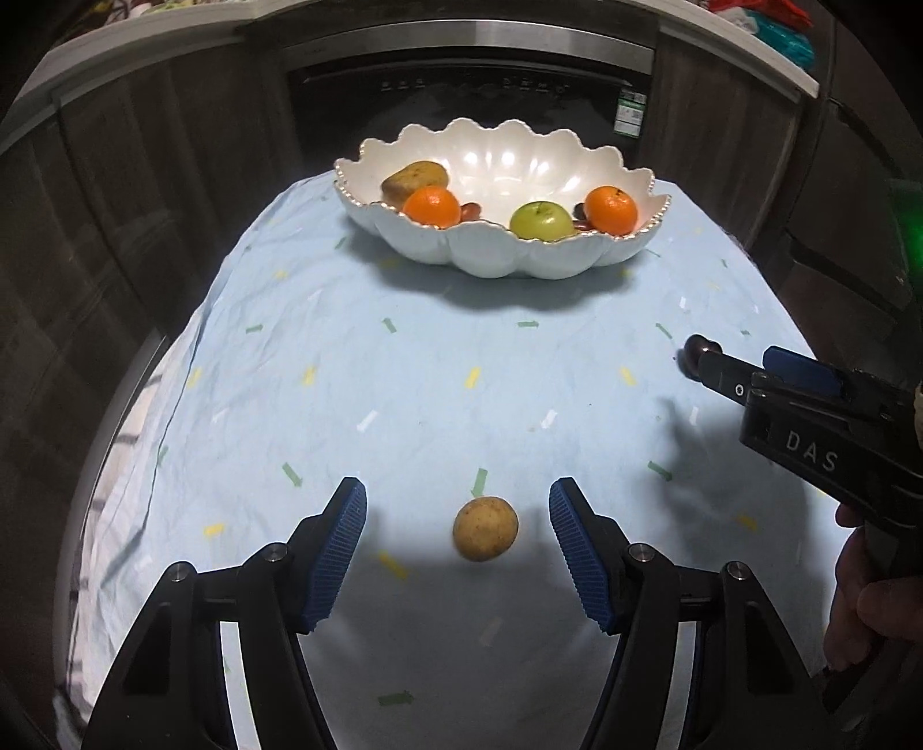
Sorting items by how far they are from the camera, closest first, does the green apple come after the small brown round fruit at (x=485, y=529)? Yes.
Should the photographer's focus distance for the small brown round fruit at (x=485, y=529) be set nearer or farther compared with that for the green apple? Nearer.
